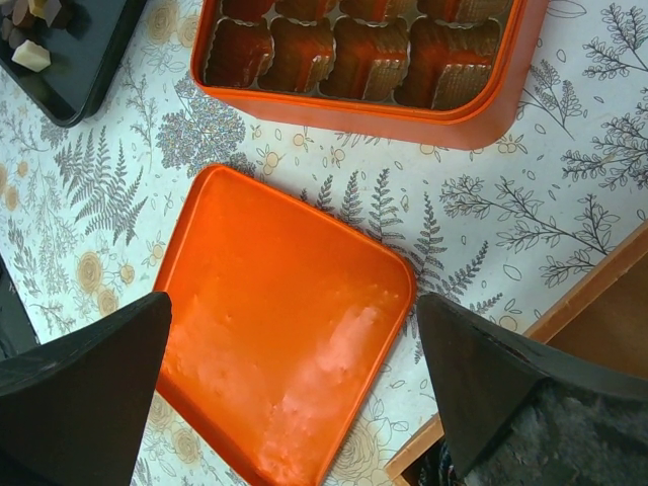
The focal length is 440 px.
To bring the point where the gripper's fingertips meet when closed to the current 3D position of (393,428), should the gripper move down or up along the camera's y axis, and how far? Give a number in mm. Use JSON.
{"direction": "down", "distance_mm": 89}

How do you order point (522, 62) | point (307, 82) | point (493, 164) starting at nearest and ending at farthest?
point (522, 62) → point (493, 164) → point (307, 82)

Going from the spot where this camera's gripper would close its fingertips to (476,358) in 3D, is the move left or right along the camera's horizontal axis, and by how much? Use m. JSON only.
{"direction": "right", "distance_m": 0.046}

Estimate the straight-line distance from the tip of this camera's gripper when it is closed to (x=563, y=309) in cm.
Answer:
11.0

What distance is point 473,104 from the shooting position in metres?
0.19

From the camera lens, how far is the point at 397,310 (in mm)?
258

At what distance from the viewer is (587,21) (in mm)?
222

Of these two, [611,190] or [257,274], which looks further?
[257,274]

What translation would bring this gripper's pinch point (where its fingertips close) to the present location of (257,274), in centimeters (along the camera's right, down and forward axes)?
(-3.6, 0.2, 15.6)

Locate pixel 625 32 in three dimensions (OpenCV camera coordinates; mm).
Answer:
(141, -99, 215)

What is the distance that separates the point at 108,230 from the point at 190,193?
0.12 metres

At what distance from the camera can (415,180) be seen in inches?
10.21

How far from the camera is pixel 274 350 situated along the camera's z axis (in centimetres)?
29.6

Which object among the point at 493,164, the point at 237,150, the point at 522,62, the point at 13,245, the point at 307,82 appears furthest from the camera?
the point at 13,245

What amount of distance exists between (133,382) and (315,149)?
20.9 centimetres

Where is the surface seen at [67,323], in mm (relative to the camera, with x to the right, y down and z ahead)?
(-257, 81, 419)

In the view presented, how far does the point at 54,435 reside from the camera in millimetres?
76

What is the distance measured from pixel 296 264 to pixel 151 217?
0.15 m

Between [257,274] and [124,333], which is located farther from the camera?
[257,274]

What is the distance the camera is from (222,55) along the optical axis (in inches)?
11.05

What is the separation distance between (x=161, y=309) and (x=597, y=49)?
233 mm

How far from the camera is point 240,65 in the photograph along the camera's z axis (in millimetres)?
295

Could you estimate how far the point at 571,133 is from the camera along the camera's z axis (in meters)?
0.22

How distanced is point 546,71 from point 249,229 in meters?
0.20

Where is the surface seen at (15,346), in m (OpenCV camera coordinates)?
(-0.345, 0.116, 0.463)

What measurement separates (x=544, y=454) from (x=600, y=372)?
19mm

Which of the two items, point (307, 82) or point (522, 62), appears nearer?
point (522, 62)
